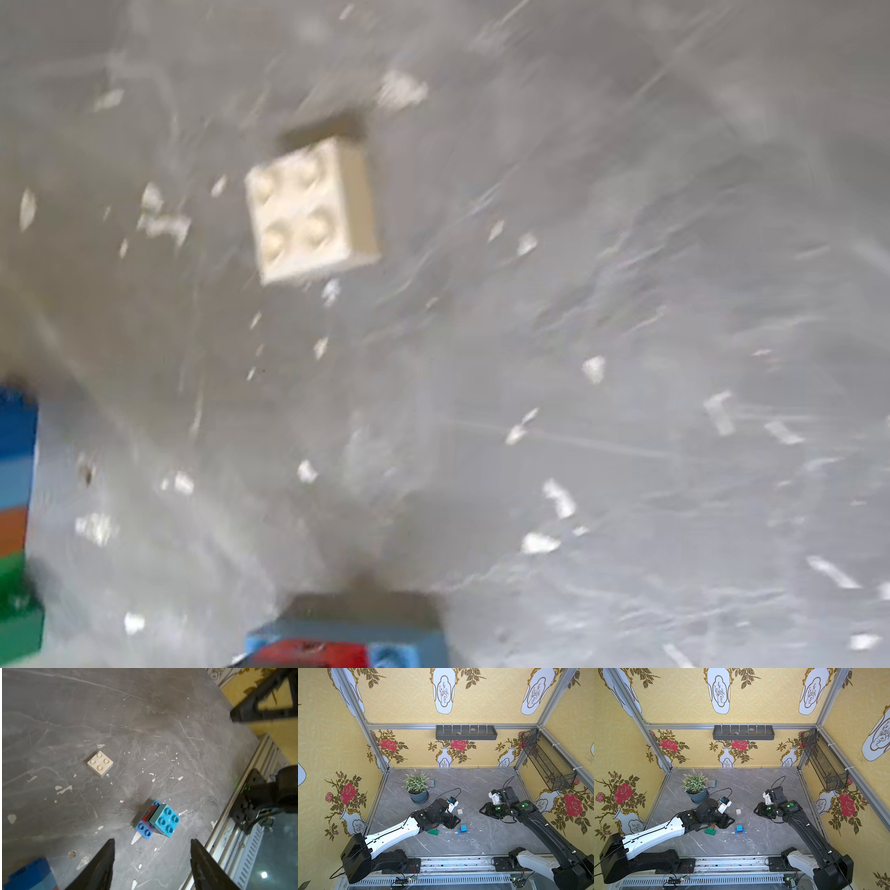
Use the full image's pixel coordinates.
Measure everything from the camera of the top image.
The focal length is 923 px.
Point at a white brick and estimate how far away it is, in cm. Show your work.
Position in the image: (311, 208)
Edge pixels: (252, 219), (371, 199)
Apparent size = √((371 - 252)² + (219 - 199)²) = 121 px
Actual size ≈ 3.6 cm
Distance = focal length · actual size / apparent size = 923 · 3.6 / 121 = 27.5 cm
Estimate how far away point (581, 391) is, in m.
0.25
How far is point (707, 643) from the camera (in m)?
0.24
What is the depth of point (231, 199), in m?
0.31
